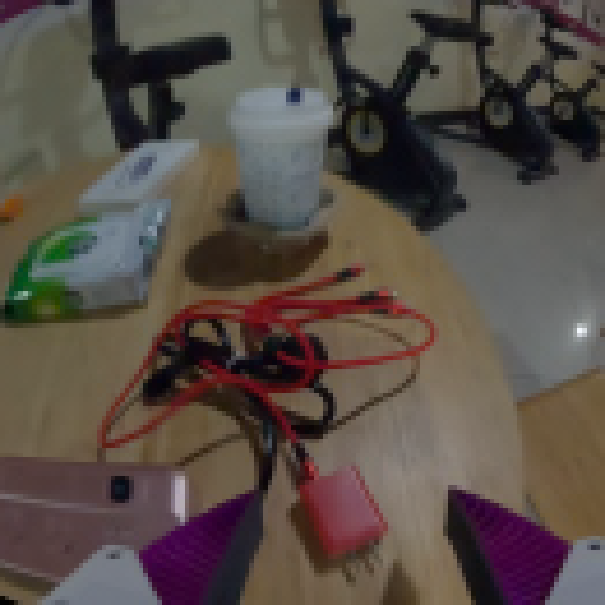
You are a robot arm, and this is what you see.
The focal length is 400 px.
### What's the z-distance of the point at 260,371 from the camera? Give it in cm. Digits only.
26.7

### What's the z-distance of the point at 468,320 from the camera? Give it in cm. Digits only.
33.8

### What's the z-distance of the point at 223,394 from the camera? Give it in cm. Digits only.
28.6

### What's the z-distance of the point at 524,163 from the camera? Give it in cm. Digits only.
254.2

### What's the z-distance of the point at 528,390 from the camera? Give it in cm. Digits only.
118.0

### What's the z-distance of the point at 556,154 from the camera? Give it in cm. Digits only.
291.6

